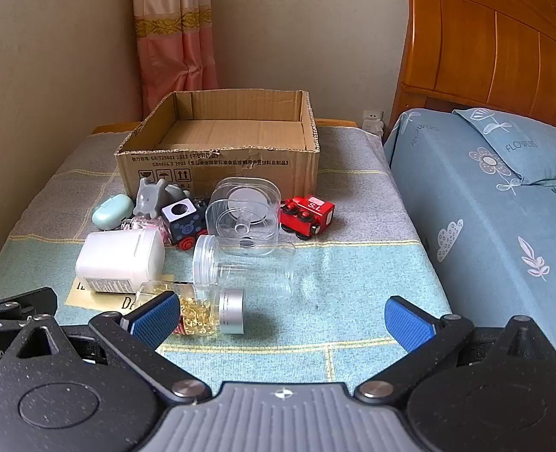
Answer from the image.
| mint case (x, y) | (113, 211) |
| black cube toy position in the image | (185, 220) |
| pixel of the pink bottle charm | not in this picture |
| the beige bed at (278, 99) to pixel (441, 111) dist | no beige bed in this image |
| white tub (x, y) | (121, 256) |
